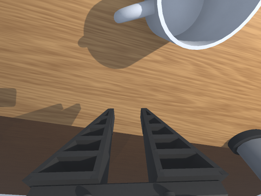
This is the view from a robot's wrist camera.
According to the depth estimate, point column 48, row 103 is 0.233 metres from the camera.
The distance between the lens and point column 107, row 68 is 0.193 metres.
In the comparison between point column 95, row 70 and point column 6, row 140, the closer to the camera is point column 95, row 70.
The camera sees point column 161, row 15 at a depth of 0.084 metres.
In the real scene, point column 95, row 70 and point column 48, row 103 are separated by 0.130 metres, point to point.
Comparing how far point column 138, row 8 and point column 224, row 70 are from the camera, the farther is point column 224, row 70.
